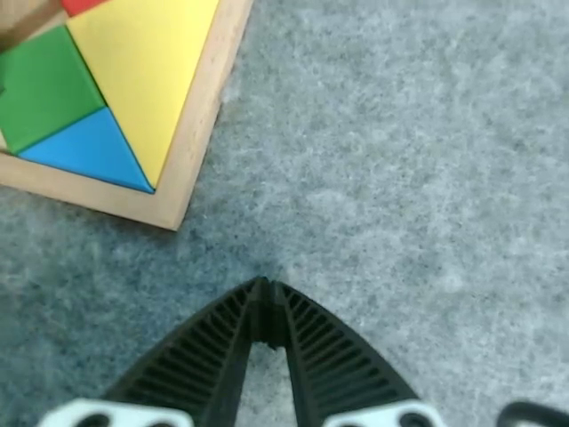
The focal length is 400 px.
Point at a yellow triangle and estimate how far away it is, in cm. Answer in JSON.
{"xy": [140, 48], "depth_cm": 13.5}
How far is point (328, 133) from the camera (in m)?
0.141
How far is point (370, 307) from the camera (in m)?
0.131
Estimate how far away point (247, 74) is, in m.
0.144
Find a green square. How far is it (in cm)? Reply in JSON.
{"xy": [50, 92], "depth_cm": 13.1}
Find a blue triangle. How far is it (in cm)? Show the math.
Pixel: (92, 147)
Edge pixels: (85, 175), (104, 108)
Size in the image = √((104 - 85)² + (175 - 108)²) = 70 px
Physical size ≈ 2.3 cm
Depth = focal length × physical size / size in the image = 400 × 2.3 / 70 = 13.1 cm
